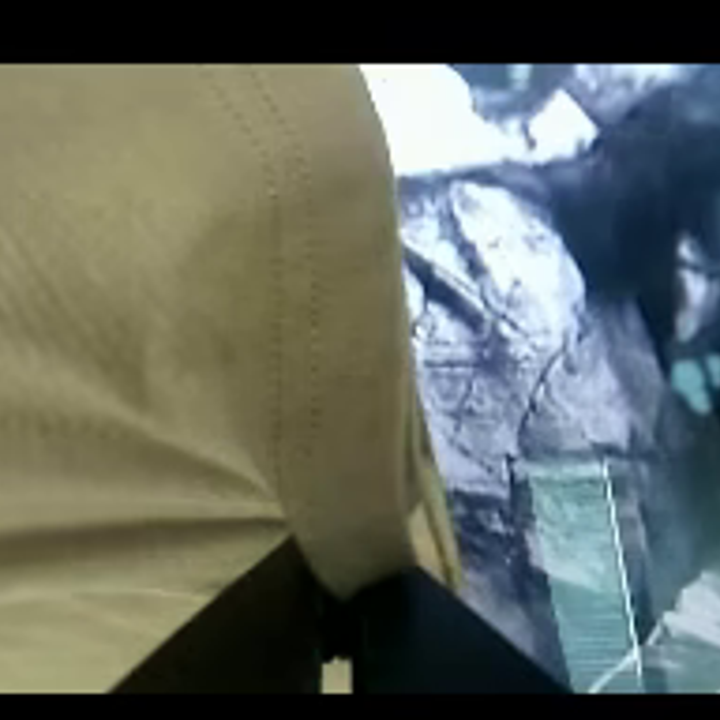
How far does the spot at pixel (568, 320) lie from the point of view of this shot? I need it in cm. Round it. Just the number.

18

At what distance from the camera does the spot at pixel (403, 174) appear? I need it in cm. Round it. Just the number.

17

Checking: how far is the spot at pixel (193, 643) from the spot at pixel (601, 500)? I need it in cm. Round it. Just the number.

13

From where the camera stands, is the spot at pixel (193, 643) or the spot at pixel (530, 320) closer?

spot at pixel (193, 643)

